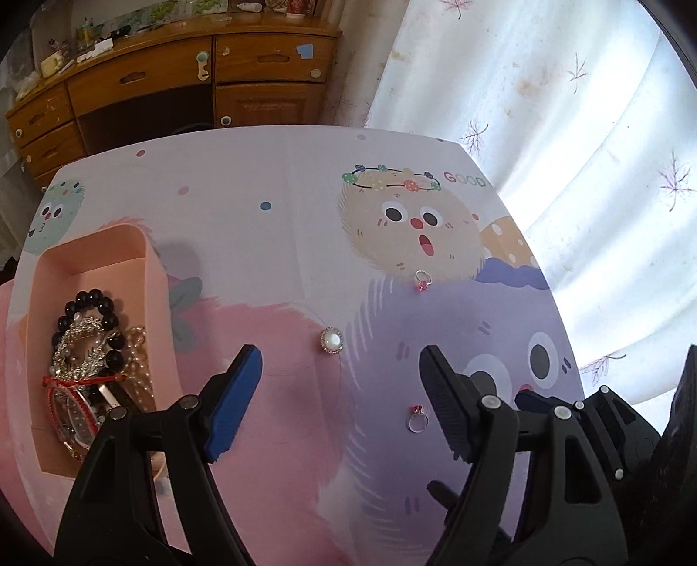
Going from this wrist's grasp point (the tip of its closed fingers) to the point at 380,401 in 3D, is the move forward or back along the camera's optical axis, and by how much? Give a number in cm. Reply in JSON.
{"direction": "forward", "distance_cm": 4.7}

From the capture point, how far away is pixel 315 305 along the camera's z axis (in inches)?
8.03

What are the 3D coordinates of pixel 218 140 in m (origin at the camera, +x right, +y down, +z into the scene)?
(-0.151, -0.162, 0.274)

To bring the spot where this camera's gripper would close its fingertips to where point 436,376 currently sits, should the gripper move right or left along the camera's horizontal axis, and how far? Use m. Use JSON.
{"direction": "right", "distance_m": 0.035}

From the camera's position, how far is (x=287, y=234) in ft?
0.755

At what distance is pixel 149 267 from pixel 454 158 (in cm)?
42.0

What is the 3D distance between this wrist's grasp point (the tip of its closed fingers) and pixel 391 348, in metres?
0.084

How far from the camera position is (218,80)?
1.815ft

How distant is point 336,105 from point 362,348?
0.725 m

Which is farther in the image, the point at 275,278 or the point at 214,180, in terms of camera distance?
the point at 214,180

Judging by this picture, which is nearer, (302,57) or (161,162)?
(161,162)

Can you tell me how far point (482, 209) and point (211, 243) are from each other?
329 mm

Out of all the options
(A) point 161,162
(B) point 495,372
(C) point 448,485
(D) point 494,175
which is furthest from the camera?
(D) point 494,175

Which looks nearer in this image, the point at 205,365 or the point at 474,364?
the point at 205,365

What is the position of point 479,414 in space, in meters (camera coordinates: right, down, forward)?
(0.042, 0.043, 0.065)

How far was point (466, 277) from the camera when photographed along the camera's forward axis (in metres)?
0.253

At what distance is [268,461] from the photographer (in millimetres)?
140

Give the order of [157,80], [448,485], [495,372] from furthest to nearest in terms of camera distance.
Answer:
[157,80], [495,372], [448,485]

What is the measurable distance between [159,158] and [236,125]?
0.582 m

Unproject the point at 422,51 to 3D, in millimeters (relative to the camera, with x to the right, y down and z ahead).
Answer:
(143, -392, 336)

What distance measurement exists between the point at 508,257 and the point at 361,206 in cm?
19.6

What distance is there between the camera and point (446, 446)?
168 mm

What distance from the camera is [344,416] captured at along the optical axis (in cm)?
16.7

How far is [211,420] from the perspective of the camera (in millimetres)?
63

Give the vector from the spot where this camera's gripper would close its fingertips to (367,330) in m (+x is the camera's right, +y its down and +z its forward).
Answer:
(0.020, 0.010, 0.073)

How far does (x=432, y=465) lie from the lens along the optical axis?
15.8cm

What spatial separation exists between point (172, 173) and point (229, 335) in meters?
0.194
